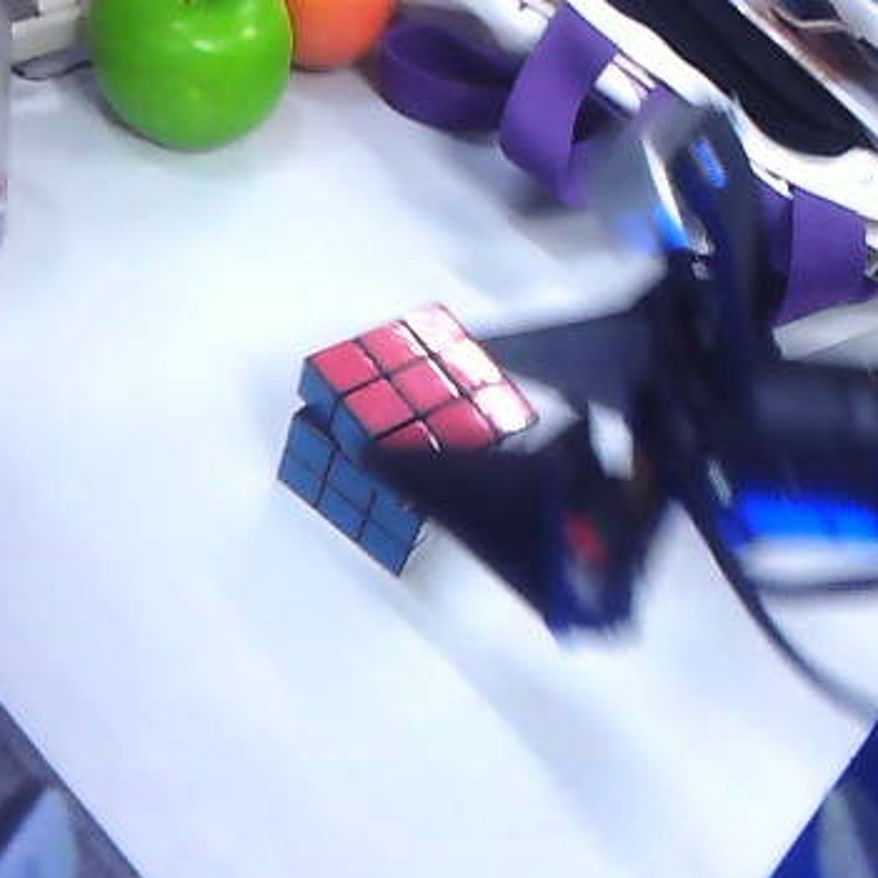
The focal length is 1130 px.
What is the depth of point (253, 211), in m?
0.477
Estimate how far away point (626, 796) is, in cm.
36.5
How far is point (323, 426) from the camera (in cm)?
36.6
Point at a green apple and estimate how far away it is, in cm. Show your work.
Position in the image: (191, 38)
Opposite edges: (91, 45), (291, 45)
Size in the image = 291 - 91 = 200 px
Actual size ≈ 7.7 cm
Depth = focal length * actual size / size in the image = 1130 * 7.7 / 200 = 43.5 cm
